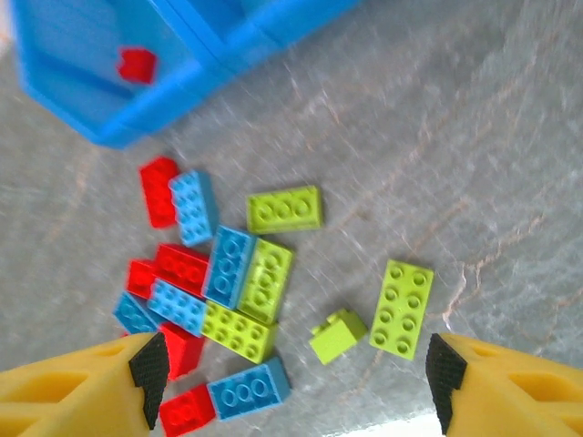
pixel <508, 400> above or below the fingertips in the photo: below
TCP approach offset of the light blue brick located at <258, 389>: 12.6 centimeters
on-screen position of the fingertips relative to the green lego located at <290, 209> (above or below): below
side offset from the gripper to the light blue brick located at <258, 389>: left by 3.0 centimeters
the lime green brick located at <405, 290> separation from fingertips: 17.3 centimeters
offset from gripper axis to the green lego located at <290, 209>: left by 0.5 centimeters, down by 5.1 centimeters
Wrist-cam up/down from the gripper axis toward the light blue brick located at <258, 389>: down
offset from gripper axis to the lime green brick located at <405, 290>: right by 7.7 centimeters, down by 8.3 centimeters
